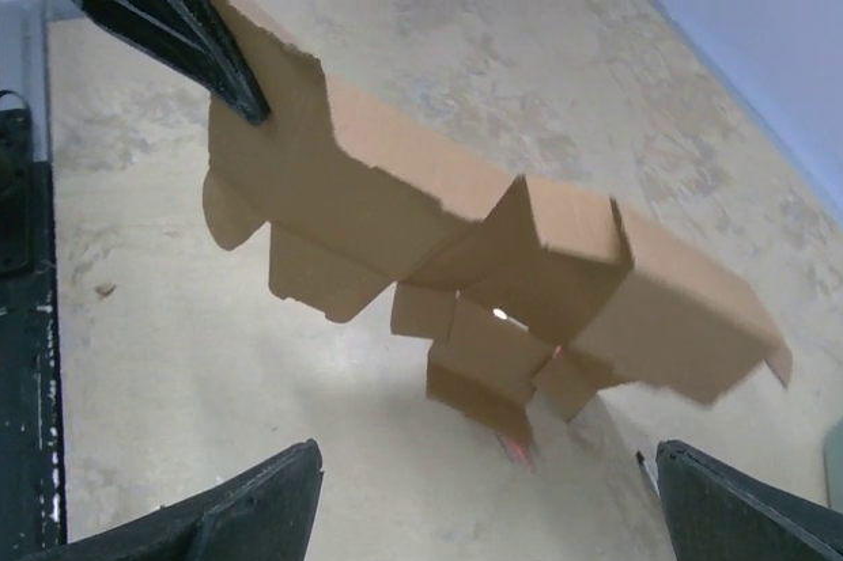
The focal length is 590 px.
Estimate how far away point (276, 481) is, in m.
0.116
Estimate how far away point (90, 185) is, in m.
0.532
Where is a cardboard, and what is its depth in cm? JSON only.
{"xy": [657, 311], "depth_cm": 26.5}
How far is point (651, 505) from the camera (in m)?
0.427
